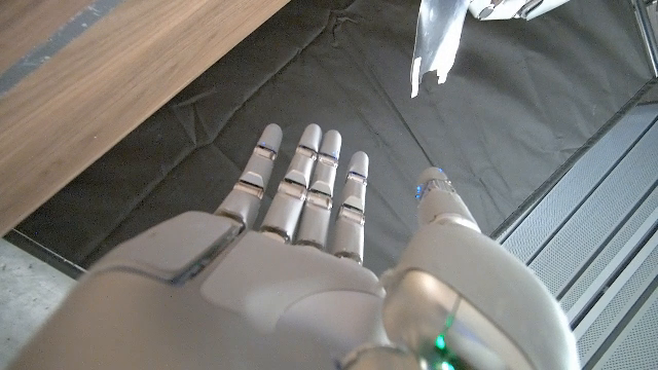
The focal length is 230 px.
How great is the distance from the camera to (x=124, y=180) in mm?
458

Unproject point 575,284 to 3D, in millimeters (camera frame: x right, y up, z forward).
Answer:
(1072, -372, 1011)

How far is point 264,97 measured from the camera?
0.50m

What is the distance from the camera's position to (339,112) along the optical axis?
21.54 inches

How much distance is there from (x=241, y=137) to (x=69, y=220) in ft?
1.17

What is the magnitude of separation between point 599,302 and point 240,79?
5.470ft

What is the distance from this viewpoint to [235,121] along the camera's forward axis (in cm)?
49.2

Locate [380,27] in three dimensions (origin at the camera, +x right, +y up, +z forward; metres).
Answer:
(0.117, 0.374, 0.557)

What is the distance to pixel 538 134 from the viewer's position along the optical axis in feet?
2.27

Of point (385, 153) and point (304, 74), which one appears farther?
point (385, 153)

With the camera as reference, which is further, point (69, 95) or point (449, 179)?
point (449, 179)

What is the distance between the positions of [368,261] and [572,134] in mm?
745

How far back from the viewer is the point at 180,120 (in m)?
0.47

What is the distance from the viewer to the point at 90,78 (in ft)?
0.89

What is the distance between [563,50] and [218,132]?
0.99 meters

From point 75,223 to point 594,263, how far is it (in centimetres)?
178.8

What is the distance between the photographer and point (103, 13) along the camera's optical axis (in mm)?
220

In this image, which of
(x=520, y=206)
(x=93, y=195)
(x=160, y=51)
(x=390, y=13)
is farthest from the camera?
(x=520, y=206)

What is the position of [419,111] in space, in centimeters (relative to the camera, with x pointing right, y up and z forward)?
(22.9, 19.9, 60.1)

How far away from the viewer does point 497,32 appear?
0.63m

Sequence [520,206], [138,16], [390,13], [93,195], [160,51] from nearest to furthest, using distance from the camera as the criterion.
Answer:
[138,16]
[160,51]
[93,195]
[390,13]
[520,206]

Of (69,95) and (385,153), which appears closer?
(69,95)

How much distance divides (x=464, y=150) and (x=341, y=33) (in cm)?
43.8
